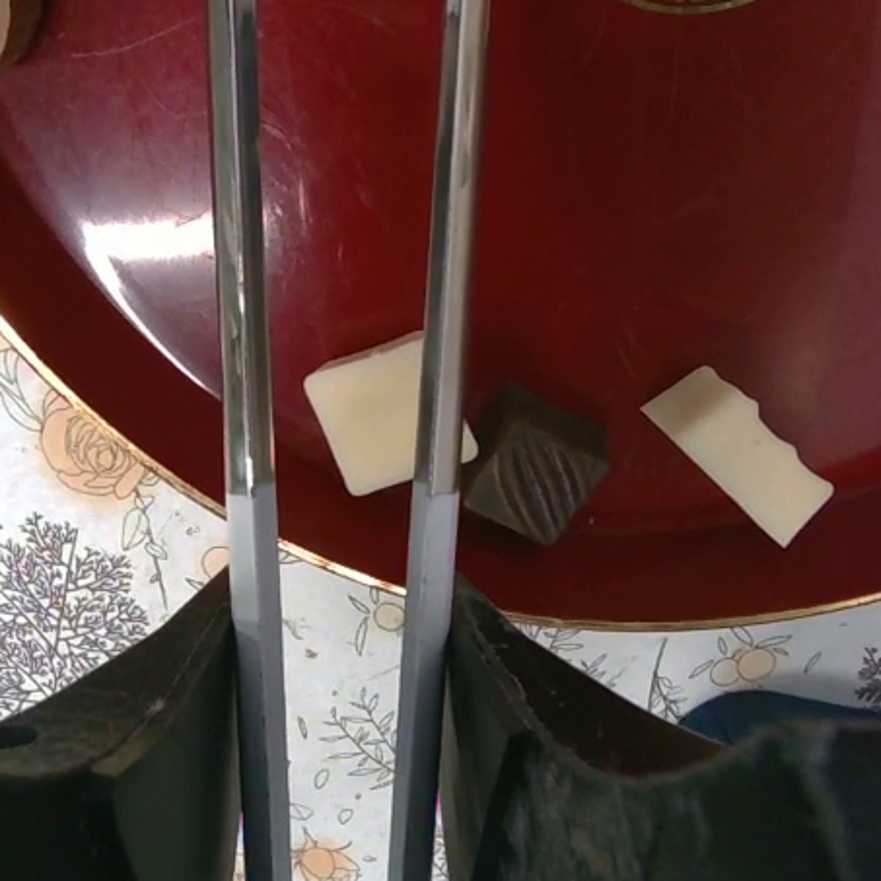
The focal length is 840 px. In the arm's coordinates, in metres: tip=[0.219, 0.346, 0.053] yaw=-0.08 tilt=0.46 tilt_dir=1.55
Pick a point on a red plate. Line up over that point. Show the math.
Red plate: pixel (821, 195)
Spot straight below the gripper: (347, 508)
Error right in the picture ~ 0.091 m
Error up in the picture ~ 0.061 m
Picture right, in the arm's axes = (cos(yaw), sin(yaw)) = (cos(-0.08), sin(-0.08)) = (0.997, -0.080)
Picture up, in the arm's axes = (-sin(yaw), cos(yaw)) = (0.080, 0.997)
Move = error right * picture right + error up * picture up = 0.091 * (0.997, -0.080) + 0.061 * (0.080, 0.997) = (0.096, 0.054) m
Target = tip + move = (0.219, 0.346) + (0.096, 0.054) = (0.315, 0.400) m
Length of the move = sqrt(0.096**2 + 0.054**2) = 0.110 m
Lined up before moving (within 0.02 m)? 0.110 >= 0.02, so no
